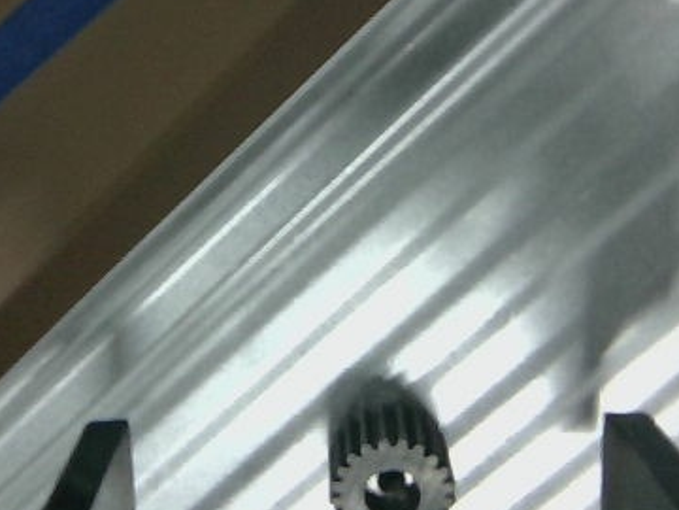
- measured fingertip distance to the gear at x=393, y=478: 0.8 centimetres
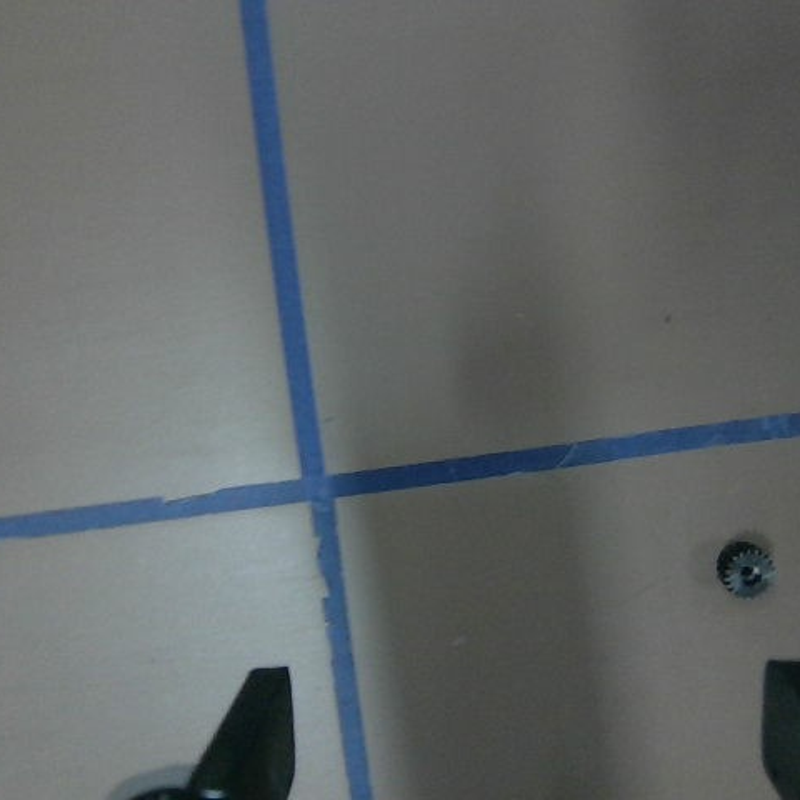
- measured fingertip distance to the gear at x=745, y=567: 20.2 centimetres
